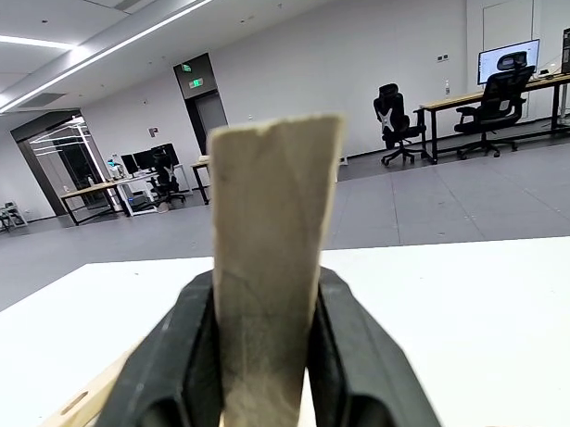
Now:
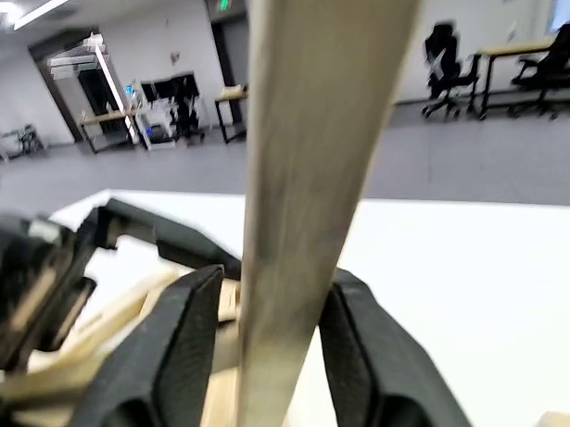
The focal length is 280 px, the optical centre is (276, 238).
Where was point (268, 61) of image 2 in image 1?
moved
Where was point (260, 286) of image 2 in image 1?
moved
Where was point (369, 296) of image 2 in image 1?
on the gripper
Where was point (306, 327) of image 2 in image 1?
on the gripper
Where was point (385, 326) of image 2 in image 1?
on the gripper
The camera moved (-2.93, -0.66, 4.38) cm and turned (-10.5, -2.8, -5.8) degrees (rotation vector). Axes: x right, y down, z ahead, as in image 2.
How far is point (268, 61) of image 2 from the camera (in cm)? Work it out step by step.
In image 1: it moved, so can't triangulate
Depth ~ 4.6 cm
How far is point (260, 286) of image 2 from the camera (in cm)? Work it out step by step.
In image 1: it moved, so can't triangulate
Depth ~ 7.2 cm
